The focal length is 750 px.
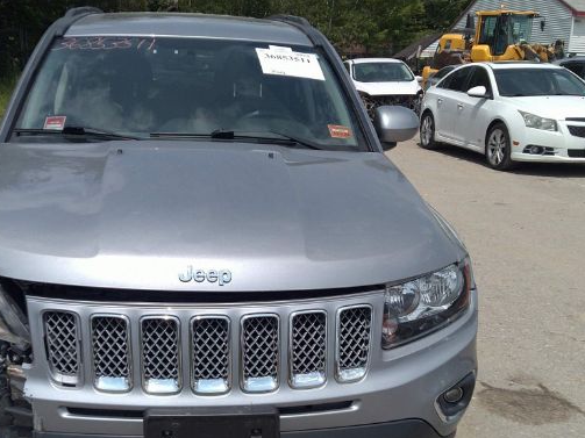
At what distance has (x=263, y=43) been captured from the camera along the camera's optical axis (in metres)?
4.10

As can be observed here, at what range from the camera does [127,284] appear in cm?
215

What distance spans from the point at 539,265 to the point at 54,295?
537 centimetres

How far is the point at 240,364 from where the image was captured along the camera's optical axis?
2.21 m

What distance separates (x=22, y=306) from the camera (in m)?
2.26

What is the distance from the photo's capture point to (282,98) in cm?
384

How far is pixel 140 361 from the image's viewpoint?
7.07 feet

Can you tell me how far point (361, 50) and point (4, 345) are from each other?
48.1 m

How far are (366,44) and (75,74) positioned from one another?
150 feet

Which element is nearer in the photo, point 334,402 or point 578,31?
point 334,402

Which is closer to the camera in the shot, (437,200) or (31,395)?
(31,395)

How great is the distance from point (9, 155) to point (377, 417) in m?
1.93

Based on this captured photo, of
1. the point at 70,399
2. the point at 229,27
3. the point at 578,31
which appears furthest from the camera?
the point at 578,31

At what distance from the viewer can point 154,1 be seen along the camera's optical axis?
152ft

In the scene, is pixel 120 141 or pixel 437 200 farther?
pixel 437 200

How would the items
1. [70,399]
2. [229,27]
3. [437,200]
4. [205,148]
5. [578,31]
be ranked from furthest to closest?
[578,31]
[437,200]
[229,27]
[205,148]
[70,399]

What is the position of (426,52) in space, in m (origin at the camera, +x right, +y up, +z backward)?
(8.94, 11.17, -52.75)

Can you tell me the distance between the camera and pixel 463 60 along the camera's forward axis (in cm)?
2967

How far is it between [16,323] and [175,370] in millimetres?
509

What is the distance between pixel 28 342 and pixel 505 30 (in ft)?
99.9

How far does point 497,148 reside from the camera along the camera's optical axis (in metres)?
12.7

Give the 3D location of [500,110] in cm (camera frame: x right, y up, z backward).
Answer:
(333, 172, -1262)

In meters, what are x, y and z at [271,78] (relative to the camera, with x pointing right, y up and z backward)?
(-0.11, 0.71, -3.89)
